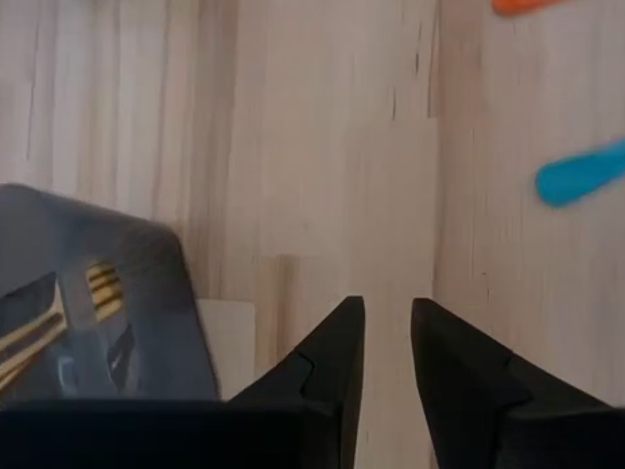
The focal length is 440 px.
Does the blue handle appear on the left or right relative to the tool tip?
The blue handle? right.

End effector frame, image vertical: up or down toward the blue handle?
Move the hand up.

Teleop check — nudging the hand 10 cm forward, would it still be short of the blue handle? Yes or no?
no

